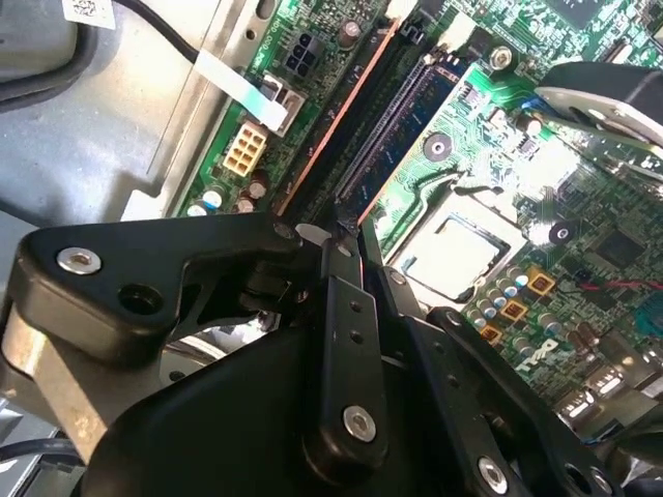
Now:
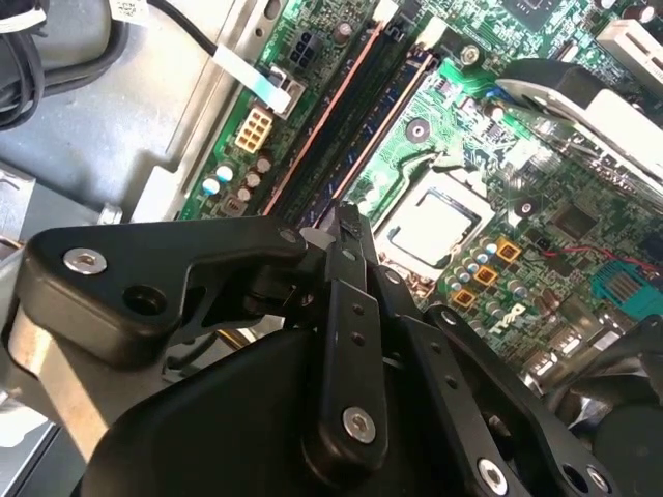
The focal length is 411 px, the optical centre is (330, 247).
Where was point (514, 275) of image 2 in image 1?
[546, 308]
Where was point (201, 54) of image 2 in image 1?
[183, 61]
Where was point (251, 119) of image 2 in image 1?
[241, 137]
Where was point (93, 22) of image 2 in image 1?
[58, 25]
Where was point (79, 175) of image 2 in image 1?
[50, 199]
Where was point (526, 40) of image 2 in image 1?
[569, 40]
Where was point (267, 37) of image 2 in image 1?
[260, 40]
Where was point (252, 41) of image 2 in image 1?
[242, 46]
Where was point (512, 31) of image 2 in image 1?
[552, 29]
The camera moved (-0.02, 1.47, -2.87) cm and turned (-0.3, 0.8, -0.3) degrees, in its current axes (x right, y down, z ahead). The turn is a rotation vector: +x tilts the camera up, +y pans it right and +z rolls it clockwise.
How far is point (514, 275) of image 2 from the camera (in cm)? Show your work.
Same point in image 1: (546, 308)
Lens distortion: small
With the camera's turn undone = (546, 308) rotated by (0.3, -0.8, 0.3) degrees = (538, 306)
Parallax in y = 306 - 275 = 31 px
Pixels from centre = 306 - 247 = 59 px
Depth = (focal length · move down - pixels from centre · move ahead) / parallax = (411 · 1.47 - 59 · (-2.87)) / 31 = (604.17 - (-169.33)) / 31 = 773.5 / 31 = 25.0 cm
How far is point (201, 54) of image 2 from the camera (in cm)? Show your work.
Same point in image 1: (183, 61)
Lens distortion: small
With the camera's turn undone = (183, 61) rotated by (0.3, -0.8, 0.3) degrees = (177, 57)
Parallax in x = 177 - 201 = -24 px
Pixels from centre = 177 - 330 = -153 px
Depth = (focal length · move right - pixels from centre · move ahead) / parallax = (411 · (-0.02) - (-153) · (-2.87)) / (-24) = (-8.22 - 439.11) / (-24) = -447.33 / (-24) = 18.6 cm
